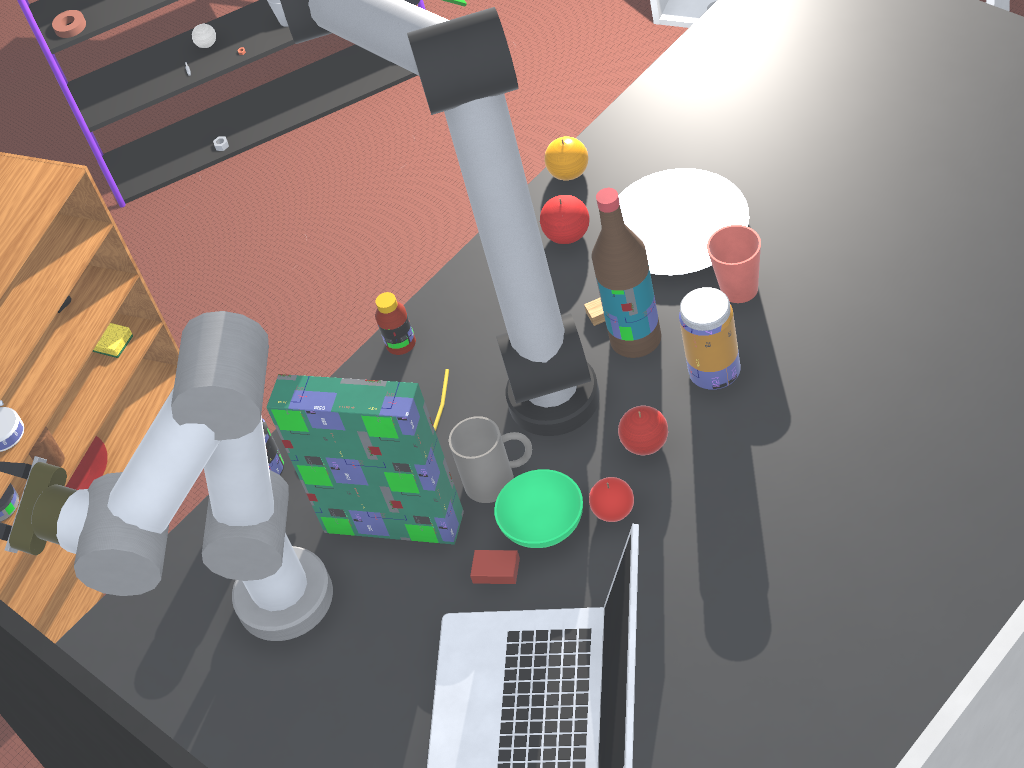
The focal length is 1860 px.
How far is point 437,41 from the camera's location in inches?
85.99

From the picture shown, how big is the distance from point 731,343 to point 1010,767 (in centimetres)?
70.6

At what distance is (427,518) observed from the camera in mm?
2514

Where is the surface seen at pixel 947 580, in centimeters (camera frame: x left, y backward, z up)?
(-55.9, -238.1, -25.2)

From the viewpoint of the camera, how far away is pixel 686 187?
287.9 centimetres

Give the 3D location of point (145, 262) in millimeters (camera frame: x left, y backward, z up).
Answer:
(859, -4352, 285)

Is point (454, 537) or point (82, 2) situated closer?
point (454, 537)

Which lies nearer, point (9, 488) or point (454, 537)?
point (454, 537)

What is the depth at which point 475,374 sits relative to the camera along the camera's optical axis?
2736mm

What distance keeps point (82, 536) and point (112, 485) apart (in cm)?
7.0

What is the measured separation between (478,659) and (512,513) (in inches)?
9.02

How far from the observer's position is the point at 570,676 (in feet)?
7.80

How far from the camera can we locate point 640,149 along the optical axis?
2.96 meters

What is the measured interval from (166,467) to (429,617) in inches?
19.13

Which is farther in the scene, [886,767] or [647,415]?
[647,415]

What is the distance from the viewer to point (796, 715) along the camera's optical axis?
2302mm

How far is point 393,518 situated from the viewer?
253.3cm
